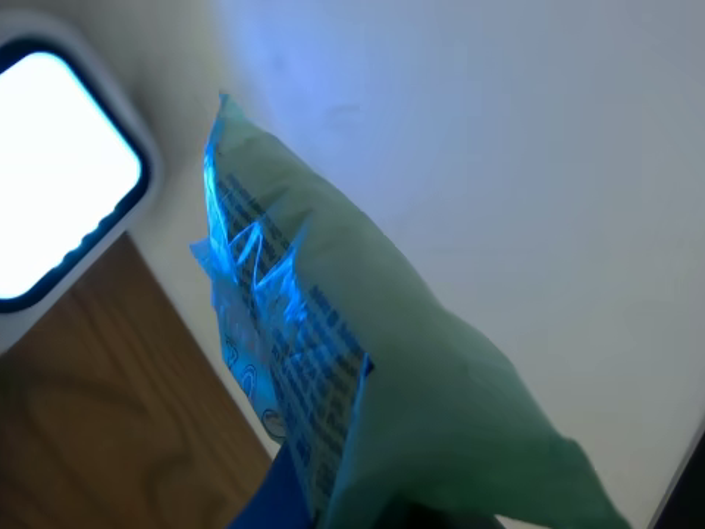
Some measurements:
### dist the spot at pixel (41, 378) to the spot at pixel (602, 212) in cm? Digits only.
29.6

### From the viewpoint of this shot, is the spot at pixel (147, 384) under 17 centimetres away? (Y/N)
N

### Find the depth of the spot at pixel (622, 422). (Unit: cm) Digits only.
30.8

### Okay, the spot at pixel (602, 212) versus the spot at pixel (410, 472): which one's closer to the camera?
spot at pixel (410, 472)

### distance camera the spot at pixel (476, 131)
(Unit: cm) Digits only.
19.9

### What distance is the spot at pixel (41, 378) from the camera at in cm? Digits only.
25.8

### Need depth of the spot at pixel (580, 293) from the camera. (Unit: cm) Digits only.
24.3

